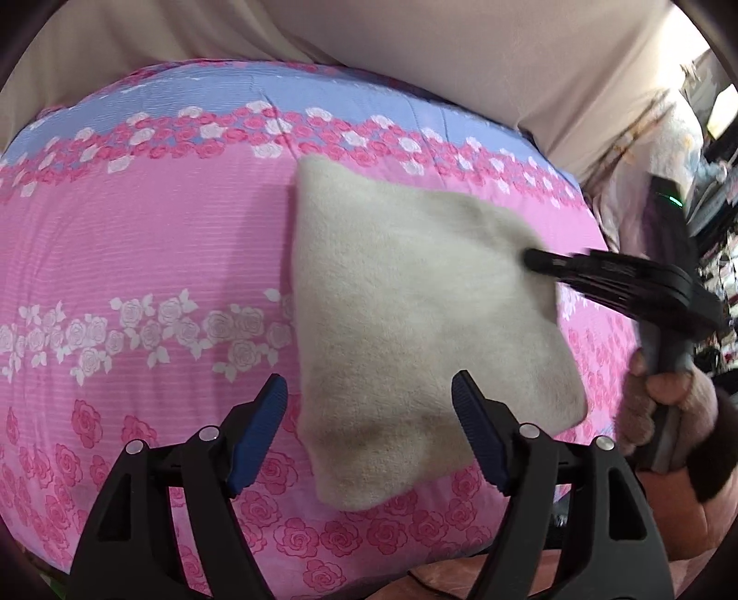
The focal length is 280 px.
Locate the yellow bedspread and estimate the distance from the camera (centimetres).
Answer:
I don't see a yellow bedspread.
Which is the more faraway one, pixel (353, 537) or pixel (472, 171)?
Answer:
pixel (472, 171)
